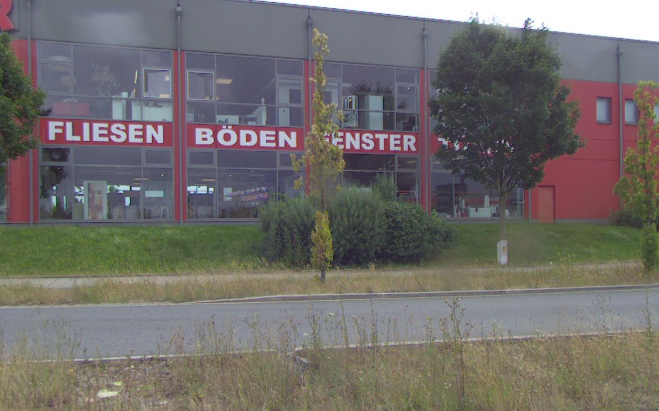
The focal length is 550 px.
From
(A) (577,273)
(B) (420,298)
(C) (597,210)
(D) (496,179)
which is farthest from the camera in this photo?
(C) (597,210)

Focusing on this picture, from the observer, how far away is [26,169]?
23114 millimetres

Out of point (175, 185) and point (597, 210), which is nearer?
point (175, 185)

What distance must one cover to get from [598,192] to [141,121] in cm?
2719

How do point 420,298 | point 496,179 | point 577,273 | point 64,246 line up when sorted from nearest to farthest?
point 420,298 → point 577,273 → point 64,246 → point 496,179

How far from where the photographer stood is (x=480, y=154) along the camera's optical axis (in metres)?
26.1

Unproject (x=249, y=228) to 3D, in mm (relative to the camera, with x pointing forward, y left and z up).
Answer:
(23145, 3452, -938)

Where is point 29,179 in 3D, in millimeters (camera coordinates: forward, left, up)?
(23163, 13430, 1163)

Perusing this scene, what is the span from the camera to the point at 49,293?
10.7 meters

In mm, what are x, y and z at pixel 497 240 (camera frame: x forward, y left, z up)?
(22356, -6500, -1364)

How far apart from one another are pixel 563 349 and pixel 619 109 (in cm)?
3331

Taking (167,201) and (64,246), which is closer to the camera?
(64,246)

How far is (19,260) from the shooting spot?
16111mm

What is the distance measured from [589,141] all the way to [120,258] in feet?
96.0

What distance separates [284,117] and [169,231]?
11471mm

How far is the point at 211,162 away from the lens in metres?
26.4

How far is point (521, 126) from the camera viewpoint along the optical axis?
2314 centimetres

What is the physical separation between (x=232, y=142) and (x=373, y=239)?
10.5m

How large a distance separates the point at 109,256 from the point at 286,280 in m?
6.90

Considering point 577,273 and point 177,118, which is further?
point 177,118

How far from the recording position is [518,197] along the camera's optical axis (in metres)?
33.2

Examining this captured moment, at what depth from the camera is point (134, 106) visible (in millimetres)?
25277

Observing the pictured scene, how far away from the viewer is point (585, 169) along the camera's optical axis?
35.0 m
